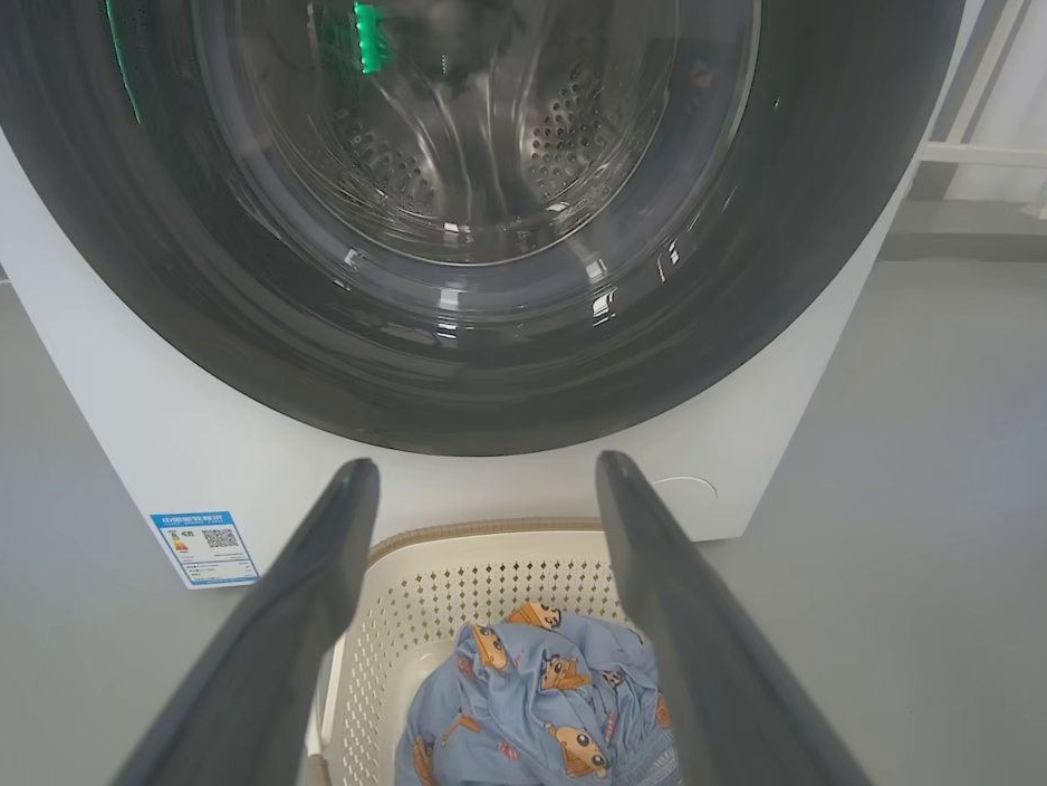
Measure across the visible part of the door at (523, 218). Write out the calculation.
Actual size: about 45.5 cm
Opposite edges: (55, 218), (874, 218)
Apparent size = 874 - 55 = 819 px
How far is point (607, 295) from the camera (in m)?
0.380
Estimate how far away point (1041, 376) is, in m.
0.878
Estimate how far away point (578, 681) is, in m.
0.389
